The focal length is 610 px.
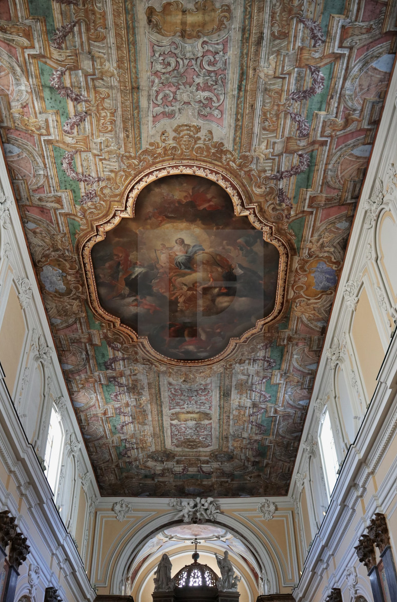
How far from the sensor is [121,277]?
1398cm

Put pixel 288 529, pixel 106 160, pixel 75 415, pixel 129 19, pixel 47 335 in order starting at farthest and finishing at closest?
pixel 288 529, pixel 75 415, pixel 47 335, pixel 106 160, pixel 129 19

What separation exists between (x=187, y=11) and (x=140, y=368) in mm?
9492

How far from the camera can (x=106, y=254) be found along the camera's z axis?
13.5 m

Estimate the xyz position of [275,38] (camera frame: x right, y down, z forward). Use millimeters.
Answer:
(1266, -4302, 9938)

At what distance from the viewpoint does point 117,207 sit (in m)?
12.5

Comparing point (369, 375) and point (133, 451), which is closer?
point (369, 375)

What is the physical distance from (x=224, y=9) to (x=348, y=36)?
2042 millimetres

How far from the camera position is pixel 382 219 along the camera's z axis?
11161 mm

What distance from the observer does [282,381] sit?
55.6 ft

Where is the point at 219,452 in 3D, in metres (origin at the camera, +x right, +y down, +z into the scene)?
(0.67, 4.96, 20.26)

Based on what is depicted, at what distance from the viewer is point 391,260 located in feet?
35.0

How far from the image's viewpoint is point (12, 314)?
40.2ft

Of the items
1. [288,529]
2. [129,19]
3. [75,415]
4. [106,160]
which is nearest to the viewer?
[129,19]

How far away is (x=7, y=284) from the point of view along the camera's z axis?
1192cm

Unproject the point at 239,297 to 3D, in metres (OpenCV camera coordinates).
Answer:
(0.98, -0.09, 14.58)

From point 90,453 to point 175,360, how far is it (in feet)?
18.7

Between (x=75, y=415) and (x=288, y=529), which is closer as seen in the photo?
(x=75, y=415)

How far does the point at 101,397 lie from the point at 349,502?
7.42 meters

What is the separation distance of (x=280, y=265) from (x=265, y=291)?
0.91 metres

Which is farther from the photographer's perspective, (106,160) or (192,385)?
(192,385)

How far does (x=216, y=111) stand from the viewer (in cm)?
1113

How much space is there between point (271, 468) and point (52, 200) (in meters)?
12.9
